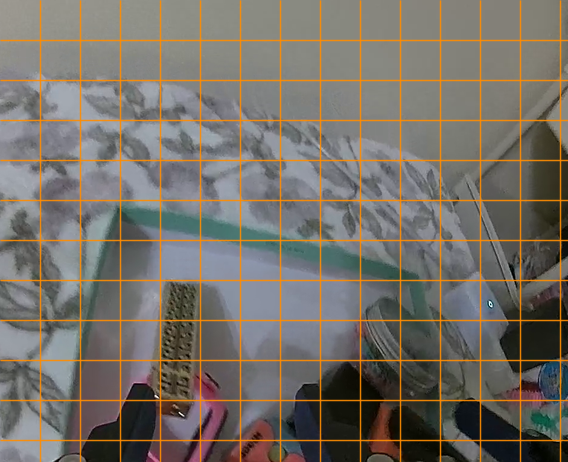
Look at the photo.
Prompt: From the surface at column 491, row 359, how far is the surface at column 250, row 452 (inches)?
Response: 10.0

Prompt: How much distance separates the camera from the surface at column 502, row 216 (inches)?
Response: 24.0

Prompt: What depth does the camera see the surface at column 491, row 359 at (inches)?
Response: 11.7

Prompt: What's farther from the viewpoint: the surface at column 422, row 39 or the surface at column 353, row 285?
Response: surface at column 422, row 39

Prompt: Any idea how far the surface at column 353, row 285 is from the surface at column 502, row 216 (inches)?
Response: 19.3

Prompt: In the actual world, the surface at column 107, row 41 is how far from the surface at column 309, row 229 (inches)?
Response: 10.6

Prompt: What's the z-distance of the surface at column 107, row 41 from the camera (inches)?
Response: 12.1

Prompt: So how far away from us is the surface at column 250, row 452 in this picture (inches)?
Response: 6.4

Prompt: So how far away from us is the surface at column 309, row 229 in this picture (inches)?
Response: 11.8

